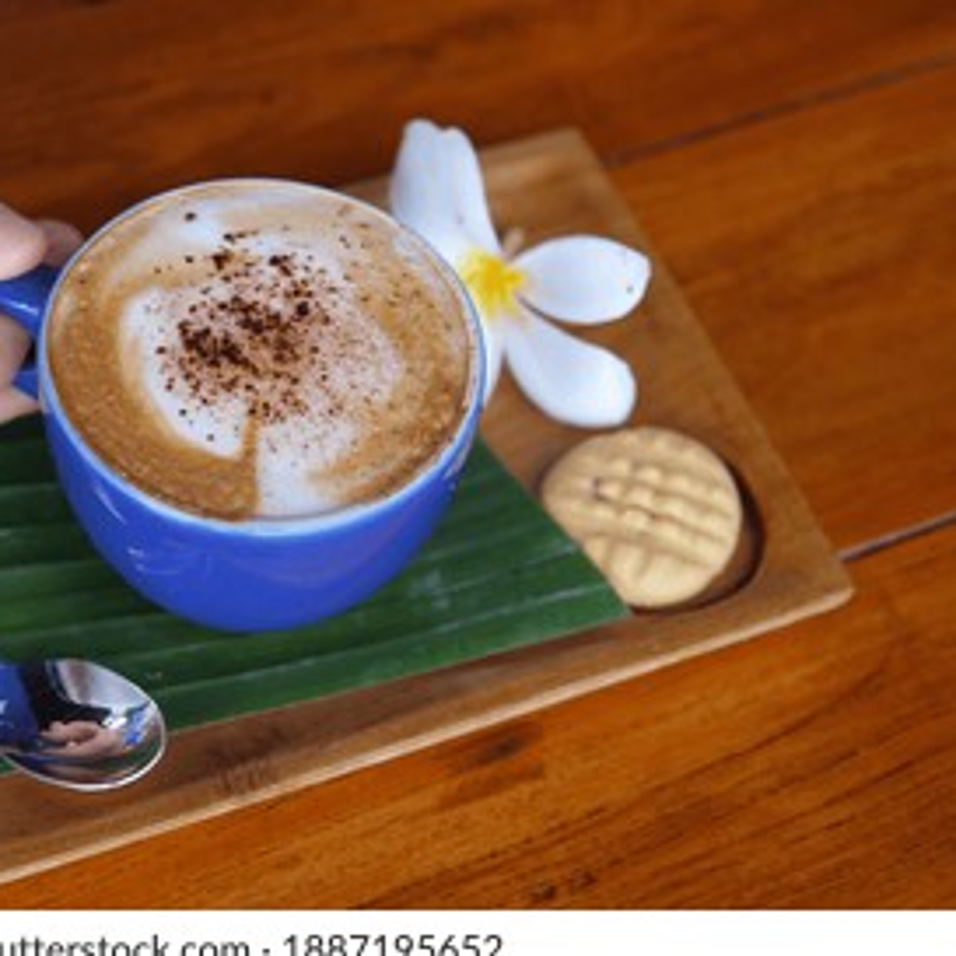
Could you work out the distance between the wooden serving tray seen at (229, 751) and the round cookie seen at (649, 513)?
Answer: 12.4 cm
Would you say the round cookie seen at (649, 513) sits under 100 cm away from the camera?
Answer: yes
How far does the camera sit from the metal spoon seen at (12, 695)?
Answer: 65.4 cm
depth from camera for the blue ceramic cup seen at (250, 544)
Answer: 62.4 cm
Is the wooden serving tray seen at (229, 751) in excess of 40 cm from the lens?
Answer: yes
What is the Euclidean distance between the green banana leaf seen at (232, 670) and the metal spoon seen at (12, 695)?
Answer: 5.3 cm
